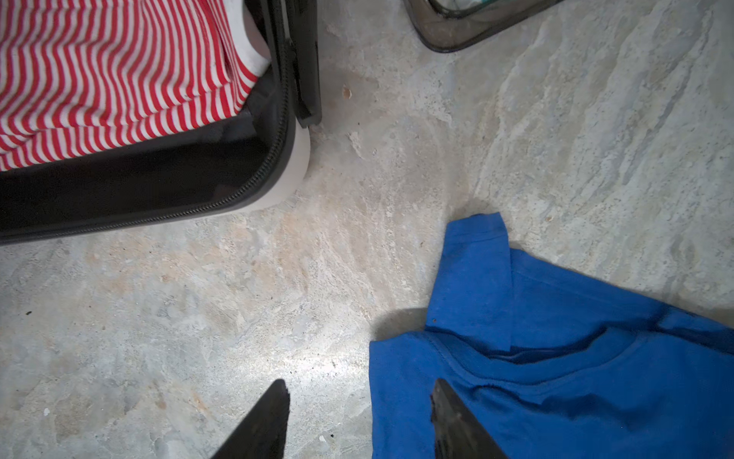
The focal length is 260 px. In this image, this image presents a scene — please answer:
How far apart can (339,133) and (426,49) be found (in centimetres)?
9.8

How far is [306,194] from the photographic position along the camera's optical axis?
240 mm

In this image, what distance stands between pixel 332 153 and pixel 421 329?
172mm

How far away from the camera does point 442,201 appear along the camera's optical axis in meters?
0.229

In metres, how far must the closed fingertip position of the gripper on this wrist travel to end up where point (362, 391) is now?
0.175

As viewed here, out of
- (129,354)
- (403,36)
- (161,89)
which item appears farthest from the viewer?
(129,354)

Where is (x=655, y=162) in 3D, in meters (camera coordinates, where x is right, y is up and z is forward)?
(0.245, 0.065, 0.209)

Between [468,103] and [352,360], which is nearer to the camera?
[468,103]

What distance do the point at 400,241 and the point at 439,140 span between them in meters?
0.089

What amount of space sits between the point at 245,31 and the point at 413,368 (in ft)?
0.816

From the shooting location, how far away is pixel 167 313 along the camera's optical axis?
0.262 metres

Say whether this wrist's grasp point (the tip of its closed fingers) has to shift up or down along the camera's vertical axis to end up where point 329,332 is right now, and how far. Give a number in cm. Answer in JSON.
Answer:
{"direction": "down", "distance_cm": 2.7}

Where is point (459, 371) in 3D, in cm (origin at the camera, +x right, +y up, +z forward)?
(8.6, -9.5, 20.9)

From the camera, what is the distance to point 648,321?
0.208 m

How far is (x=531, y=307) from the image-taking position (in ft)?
0.712

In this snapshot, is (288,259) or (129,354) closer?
(288,259)

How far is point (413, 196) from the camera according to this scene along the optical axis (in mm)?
231

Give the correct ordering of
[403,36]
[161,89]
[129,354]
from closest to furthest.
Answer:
[161,89], [403,36], [129,354]

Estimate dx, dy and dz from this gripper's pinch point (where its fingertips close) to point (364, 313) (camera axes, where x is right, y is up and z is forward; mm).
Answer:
(11, -9, 149)

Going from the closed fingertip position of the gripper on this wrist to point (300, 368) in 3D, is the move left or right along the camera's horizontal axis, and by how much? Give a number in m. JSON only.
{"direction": "left", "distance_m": 0.051}

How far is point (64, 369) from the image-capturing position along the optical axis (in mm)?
280

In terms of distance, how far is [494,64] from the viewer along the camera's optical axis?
0.708 feet

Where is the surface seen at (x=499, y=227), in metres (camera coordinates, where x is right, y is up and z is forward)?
(0.119, 0.014, 0.210)

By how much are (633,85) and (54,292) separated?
0.571 metres

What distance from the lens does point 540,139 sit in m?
0.217

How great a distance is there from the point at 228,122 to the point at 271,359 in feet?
0.674
